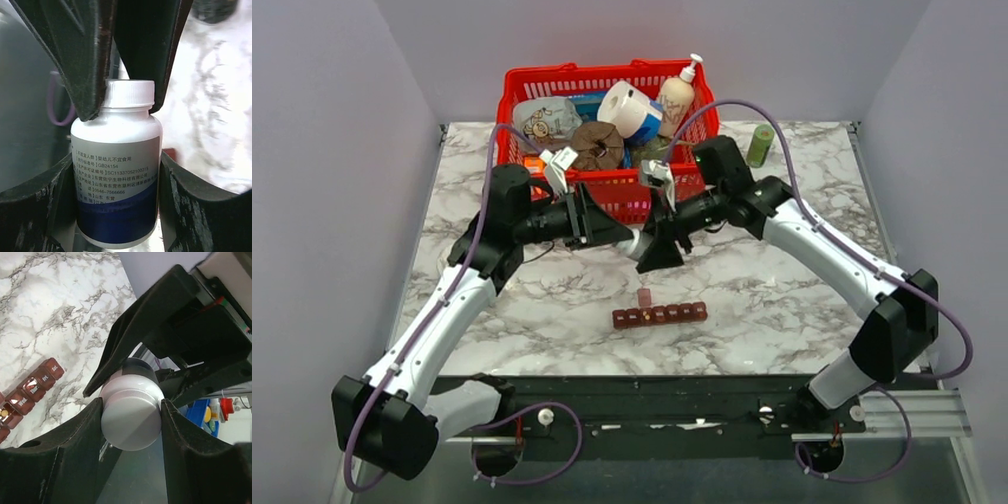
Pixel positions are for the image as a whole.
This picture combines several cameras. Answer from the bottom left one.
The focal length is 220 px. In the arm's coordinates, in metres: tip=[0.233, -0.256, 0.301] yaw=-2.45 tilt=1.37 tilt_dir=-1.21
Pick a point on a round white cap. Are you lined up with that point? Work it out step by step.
Round white cap: pixel (130, 413)
Where the gripper would land if lowered straight down: (132, 401)
Offset right in the picture ≈ -0.010 m
Offset up in the picture ≈ -0.010 m
Picture right, in the arm's axes = (cos(yaw), sin(yaw)) = (cos(-2.45), sin(-2.45)) = (-0.770, -0.638)
Picture up, in the arm's axes = (-sin(yaw), cos(yaw)) = (0.638, -0.770)
Move = offset right × picture right + offset up × picture up = -0.010 × (-0.770, -0.638) + (-0.010) × (0.638, -0.770) = (0.001, 0.014) m
Target = tip + move = (0.233, -0.256) + (0.001, 0.014) = (0.234, -0.242) m
Length of the move = √(0.001² + 0.014²) = 0.014 m
Lined up (within 0.02 m)? 0.014 < 0.02, so yes
